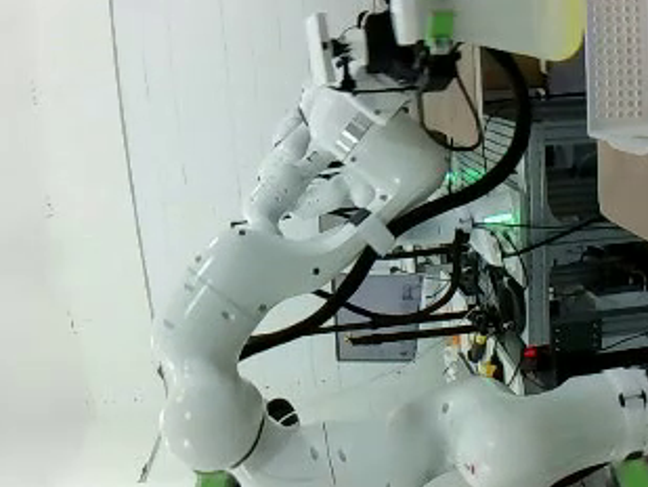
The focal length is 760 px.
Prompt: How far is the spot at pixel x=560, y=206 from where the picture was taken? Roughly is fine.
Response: 2.1 m

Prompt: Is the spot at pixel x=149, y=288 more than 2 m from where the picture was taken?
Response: yep

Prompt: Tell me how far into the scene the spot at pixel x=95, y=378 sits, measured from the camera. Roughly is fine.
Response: 4.7 m

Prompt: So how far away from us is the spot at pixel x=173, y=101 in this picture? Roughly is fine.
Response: 4.3 m

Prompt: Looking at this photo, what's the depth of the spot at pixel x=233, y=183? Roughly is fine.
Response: 4.4 m

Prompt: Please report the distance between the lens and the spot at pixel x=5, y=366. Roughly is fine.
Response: 4.7 m

